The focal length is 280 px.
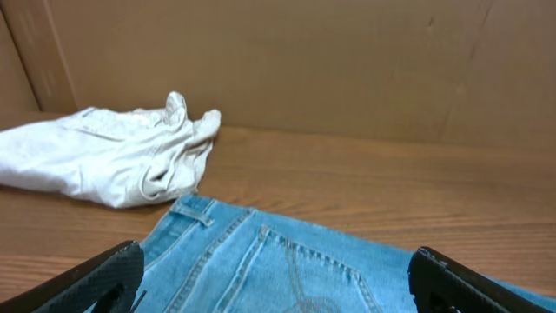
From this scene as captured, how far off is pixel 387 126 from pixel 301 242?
0.407 m

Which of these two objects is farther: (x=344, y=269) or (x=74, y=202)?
(x=74, y=202)

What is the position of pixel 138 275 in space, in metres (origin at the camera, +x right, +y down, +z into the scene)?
(-0.047, 0.039, 0.093)

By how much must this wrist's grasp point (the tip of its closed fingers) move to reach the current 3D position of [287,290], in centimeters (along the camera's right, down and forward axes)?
(0.9, 9.0, 16.5)

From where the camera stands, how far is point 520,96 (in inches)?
22.86

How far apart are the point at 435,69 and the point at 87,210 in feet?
2.089

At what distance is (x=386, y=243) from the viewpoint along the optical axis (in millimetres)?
349

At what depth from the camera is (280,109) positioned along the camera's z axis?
605 millimetres

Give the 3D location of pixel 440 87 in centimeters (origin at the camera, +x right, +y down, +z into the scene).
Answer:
(32.9, -14.3, 57.3)

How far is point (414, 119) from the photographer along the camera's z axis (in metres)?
0.609

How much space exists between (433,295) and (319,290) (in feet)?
0.660

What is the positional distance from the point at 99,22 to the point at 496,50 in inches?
29.93

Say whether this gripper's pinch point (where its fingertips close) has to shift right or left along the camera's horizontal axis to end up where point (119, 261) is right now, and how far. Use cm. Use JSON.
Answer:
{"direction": "left", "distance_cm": 4.6}

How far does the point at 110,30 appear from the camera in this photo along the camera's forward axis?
0.537 meters

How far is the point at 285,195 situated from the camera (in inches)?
16.52

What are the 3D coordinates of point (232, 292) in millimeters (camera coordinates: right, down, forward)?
(-41, 119, 248)

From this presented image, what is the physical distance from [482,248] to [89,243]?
1.546 feet

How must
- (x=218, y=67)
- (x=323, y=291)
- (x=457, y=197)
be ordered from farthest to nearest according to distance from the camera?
(x=218, y=67) → (x=457, y=197) → (x=323, y=291)

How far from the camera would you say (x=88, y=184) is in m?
0.347

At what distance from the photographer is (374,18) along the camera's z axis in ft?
1.680

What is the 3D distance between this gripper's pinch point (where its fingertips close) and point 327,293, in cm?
19.8

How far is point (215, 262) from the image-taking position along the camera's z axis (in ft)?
0.878

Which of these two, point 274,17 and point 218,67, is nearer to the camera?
point 274,17

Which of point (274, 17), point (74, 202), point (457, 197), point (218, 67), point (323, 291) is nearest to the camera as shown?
point (323, 291)

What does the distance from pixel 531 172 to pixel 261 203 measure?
0.542m

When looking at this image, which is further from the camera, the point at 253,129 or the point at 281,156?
the point at 253,129

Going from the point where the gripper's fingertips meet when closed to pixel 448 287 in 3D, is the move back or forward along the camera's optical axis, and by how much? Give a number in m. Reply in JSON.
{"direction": "back", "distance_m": 0.020}
